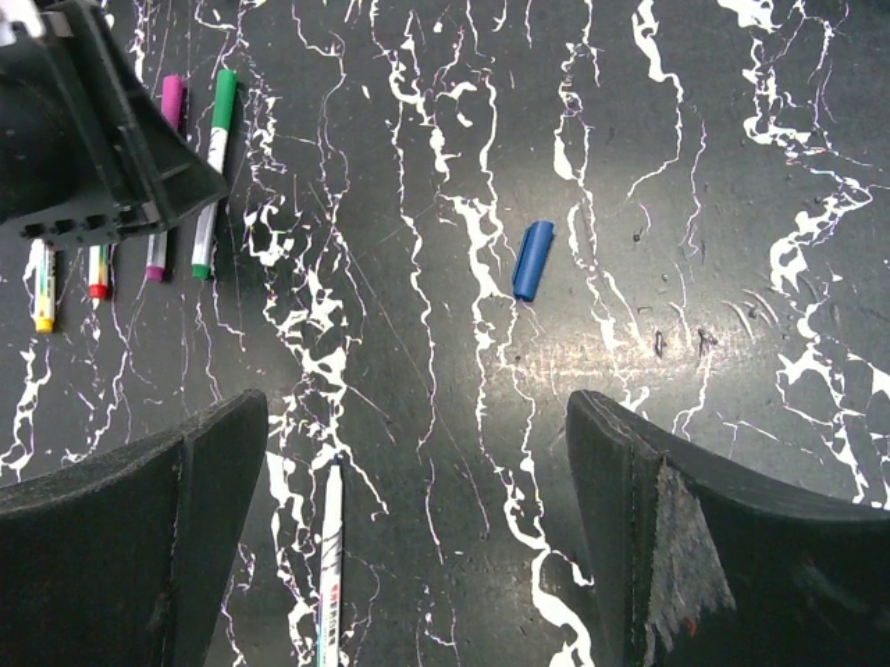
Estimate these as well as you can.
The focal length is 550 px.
Counting objects from the left edge of the photo, would the small blue pen cap at (538, 235) be counted before the green cap at (227, 82)?
(a) yes (b) no
Answer:
b
To set a block down between the green cap at (227, 82) and the small blue pen cap at (538, 235) in the image, which side of the small blue pen cap at (538, 235) should it go on, right or left?
(a) right (b) left
Answer:
b
If a horizontal line sweeps down the photo from its top edge, which would it touch first, the small blue pen cap at (538, 235) or the green cap at (227, 82)?
(a) the green cap (b) the small blue pen cap
Answer:
a
